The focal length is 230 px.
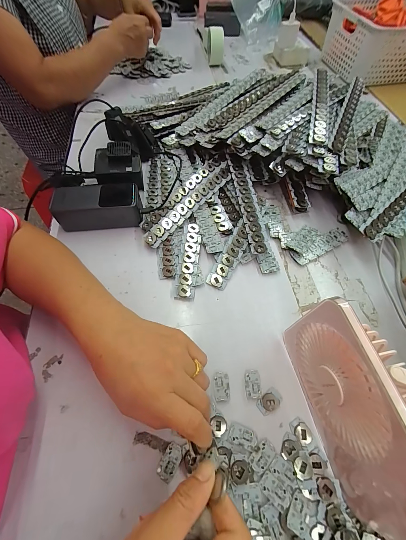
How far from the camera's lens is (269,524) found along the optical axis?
21.2 centimetres

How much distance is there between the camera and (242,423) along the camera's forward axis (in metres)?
0.257

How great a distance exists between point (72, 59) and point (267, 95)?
481mm

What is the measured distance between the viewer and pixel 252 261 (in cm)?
36.2

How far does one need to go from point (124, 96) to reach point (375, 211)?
664 millimetres

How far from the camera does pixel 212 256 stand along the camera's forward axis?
0.362m

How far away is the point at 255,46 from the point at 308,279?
860 millimetres

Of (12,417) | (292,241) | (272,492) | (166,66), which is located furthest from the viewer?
(166,66)

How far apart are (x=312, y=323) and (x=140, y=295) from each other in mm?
225

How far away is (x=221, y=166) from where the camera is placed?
424 millimetres

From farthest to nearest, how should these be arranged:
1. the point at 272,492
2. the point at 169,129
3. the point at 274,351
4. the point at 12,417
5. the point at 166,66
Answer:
the point at 166,66 → the point at 169,129 → the point at 274,351 → the point at 272,492 → the point at 12,417

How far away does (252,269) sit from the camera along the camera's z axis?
14.04 inches

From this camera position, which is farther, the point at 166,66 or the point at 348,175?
the point at 166,66

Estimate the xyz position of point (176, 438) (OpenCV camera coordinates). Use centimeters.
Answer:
(-2.9, 18.2, 25.0)

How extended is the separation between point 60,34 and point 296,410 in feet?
2.981

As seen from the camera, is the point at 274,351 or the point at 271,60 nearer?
the point at 274,351

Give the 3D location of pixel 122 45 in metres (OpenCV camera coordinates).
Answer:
(-0.211, -0.593, 0.608)

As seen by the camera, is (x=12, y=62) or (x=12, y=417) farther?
(x=12, y=62)

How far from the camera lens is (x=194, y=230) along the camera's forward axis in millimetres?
373

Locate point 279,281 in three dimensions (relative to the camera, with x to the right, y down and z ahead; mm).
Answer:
(116, 17, 349)

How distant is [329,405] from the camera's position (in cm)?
23.9

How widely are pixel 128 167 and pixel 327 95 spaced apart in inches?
15.35

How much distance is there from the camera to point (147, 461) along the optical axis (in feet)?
0.787
